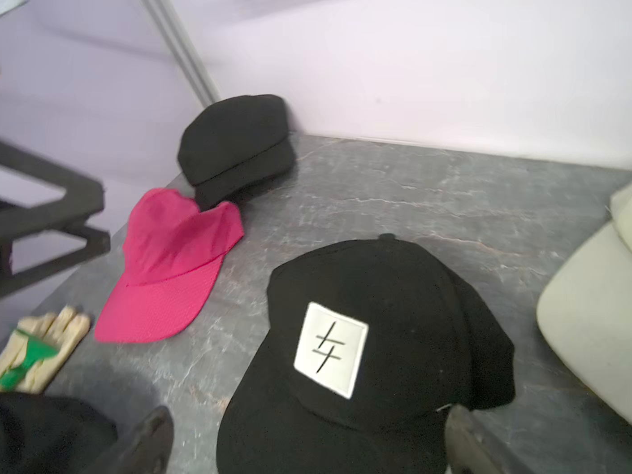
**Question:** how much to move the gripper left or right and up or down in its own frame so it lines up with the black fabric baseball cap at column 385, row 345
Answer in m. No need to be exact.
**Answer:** The sideways and vertical offset from the gripper's axis to the black fabric baseball cap at column 385, row 345 is 0.05 meters to the right and 0.04 meters down.

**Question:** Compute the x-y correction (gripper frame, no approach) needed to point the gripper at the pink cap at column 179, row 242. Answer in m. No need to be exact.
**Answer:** The sideways and vertical offset from the gripper's axis to the pink cap at column 179, row 242 is 0.16 meters to the left and 0.07 meters down.

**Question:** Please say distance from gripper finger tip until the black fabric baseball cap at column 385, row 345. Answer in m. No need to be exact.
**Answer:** About 0.10 meters from the black fabric baseball cap at column 385, row 345.

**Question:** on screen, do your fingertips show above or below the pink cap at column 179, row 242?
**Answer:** In the image, the fingertips are below the pink cap at column 179, row 242.

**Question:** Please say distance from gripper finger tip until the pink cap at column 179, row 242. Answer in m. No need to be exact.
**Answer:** About 0.33 meters from the pink cap at column 179, row 242.

